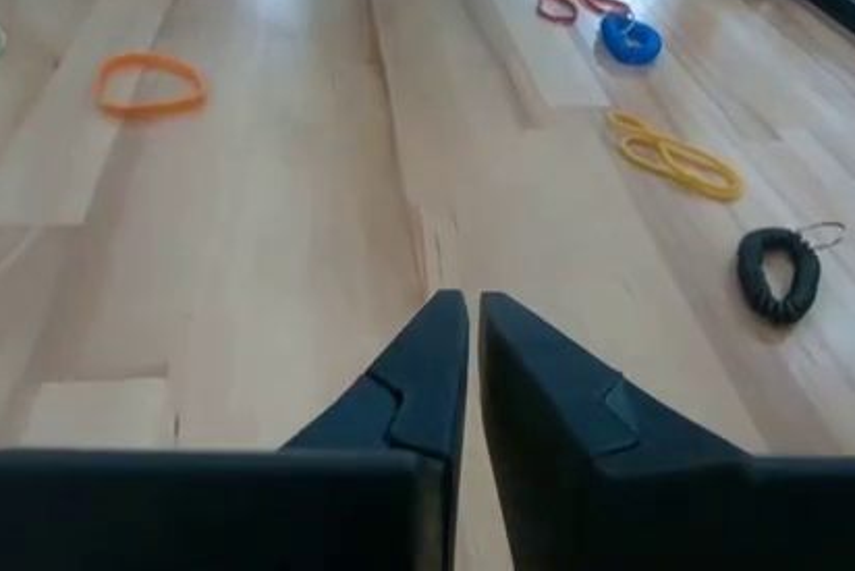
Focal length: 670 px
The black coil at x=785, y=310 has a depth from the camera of 270 millimeters.
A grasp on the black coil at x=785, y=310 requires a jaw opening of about 35 millimeters.
